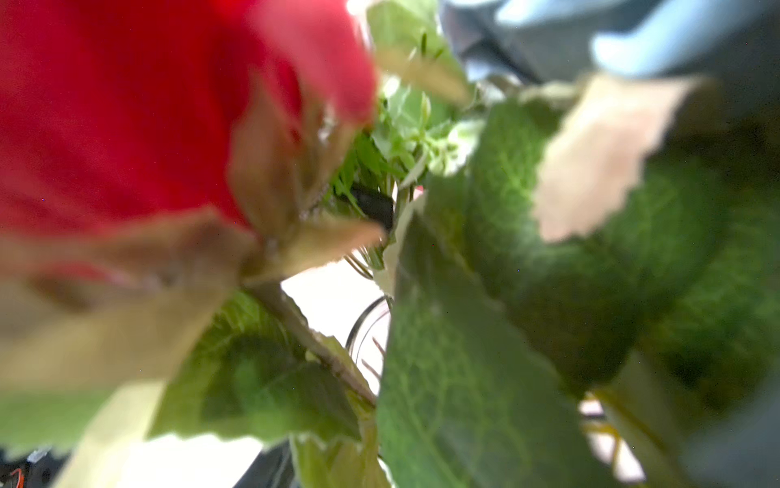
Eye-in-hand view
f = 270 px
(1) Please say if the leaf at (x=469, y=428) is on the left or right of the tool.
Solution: right
